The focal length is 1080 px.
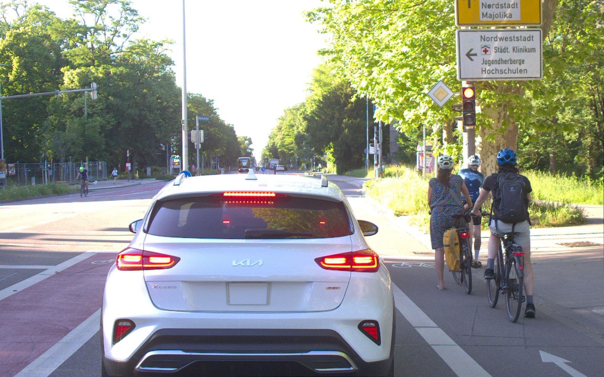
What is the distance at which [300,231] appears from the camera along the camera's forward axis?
628 centimetres

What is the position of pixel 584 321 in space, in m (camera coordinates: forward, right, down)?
(11.06, 2.93, 1.40)

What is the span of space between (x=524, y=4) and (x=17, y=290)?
515 inches

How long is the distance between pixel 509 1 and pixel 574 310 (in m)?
11.7

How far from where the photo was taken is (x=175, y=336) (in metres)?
6.10

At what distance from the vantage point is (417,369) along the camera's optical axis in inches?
331

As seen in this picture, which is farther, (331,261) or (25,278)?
(25,278)

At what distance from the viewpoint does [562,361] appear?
8814 millimetres

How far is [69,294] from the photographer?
13.0 metres

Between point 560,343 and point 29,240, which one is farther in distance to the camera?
point 29,240

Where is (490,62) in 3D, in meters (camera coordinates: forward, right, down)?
(22.15, 3.91, -2.51)

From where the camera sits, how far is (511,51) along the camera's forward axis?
72.9ft

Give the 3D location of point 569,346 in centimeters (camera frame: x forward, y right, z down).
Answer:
(953, 238, 142)

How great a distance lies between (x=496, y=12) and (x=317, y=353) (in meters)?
17.2

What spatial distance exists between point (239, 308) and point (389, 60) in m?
19.2

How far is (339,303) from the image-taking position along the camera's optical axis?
6169mm

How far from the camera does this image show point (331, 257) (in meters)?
6.23

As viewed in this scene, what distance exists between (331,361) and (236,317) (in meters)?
0.59

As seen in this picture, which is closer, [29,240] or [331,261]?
[331,261]

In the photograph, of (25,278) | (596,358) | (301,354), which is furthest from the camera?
(25,278)

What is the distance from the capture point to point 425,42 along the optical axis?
23.8 metres

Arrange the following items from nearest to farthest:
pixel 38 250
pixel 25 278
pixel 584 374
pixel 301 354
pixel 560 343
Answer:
pixel 301 354, pixel 584 374, pixel 560 343, pixel 25 278, pixel 38 250

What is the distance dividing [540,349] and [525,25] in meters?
13.9
